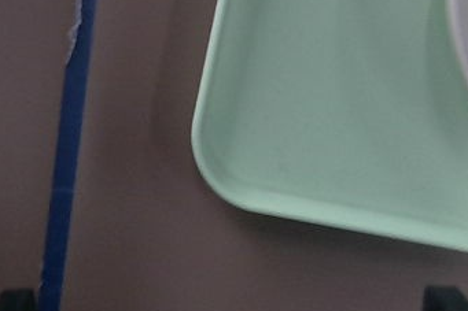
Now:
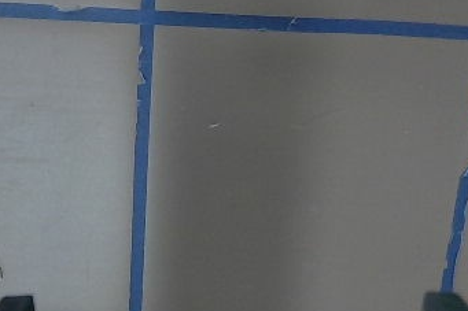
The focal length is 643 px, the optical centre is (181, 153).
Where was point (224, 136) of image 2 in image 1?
out of view
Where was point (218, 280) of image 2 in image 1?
out of view
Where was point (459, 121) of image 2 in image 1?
out of view
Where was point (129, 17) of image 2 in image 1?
out of view
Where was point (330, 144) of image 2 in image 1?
out of view
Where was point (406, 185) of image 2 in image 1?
out of view
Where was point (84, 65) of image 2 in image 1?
out of view
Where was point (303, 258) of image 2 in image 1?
out of view
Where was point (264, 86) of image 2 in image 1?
out of view
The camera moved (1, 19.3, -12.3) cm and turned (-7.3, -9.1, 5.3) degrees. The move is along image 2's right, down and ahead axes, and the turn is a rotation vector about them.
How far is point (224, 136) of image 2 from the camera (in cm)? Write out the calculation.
In image 1: out of view, so can't triangulate
Depth ~ 46.1 cm
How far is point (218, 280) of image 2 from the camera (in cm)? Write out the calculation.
In image 1: out of view, so can't triangulate
Depth ~ 48.9 cm
